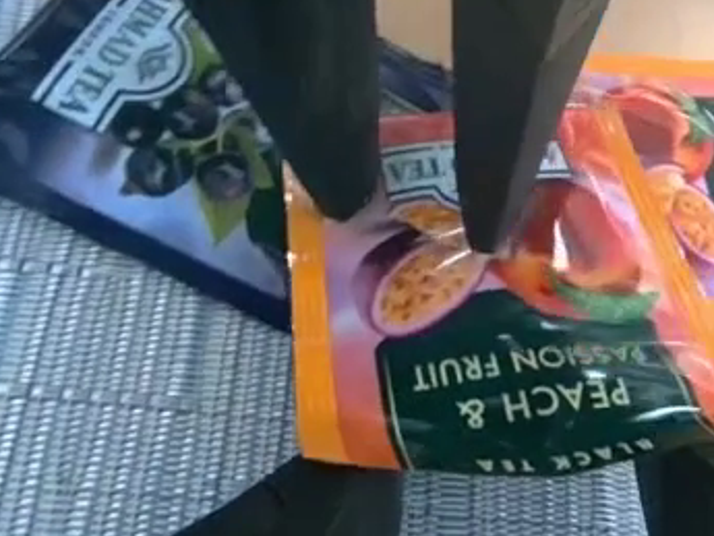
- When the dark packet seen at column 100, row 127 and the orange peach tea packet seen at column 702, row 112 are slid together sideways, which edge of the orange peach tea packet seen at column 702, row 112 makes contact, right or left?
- left
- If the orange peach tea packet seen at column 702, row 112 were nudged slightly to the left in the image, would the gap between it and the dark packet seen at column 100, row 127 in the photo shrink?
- yes
